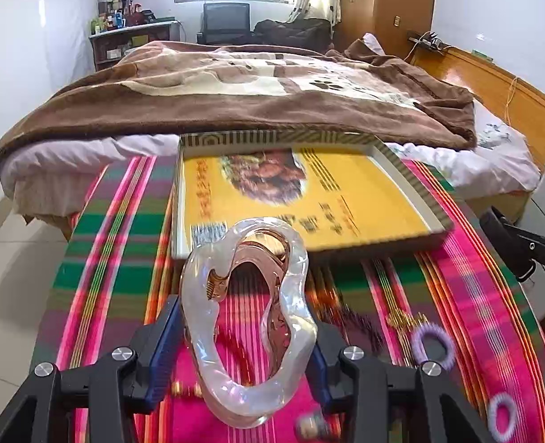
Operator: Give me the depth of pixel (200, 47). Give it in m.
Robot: 1.470 metres.
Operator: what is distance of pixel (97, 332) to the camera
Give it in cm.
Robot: About 18.4 centimetres.
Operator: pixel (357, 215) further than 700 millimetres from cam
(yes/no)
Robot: no
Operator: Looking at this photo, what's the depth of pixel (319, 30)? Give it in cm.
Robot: Roughly 197.8 centimetres from the viewpoint.
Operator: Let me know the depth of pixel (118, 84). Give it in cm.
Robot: Roughly 60.9 centimetres from the viewpoint.
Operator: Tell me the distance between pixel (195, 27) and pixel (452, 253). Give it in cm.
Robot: Close to 271.1 centimetres.
